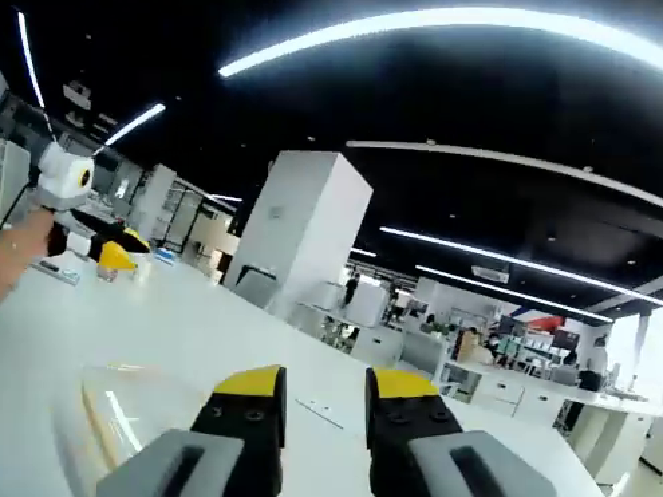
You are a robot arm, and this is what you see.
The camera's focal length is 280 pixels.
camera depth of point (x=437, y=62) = 193.0cm
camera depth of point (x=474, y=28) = 143.1cm
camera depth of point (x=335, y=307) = 297.8cm
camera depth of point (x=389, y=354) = 234.1cm
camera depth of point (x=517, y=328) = 440.8cm
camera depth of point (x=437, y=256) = 514.4cm
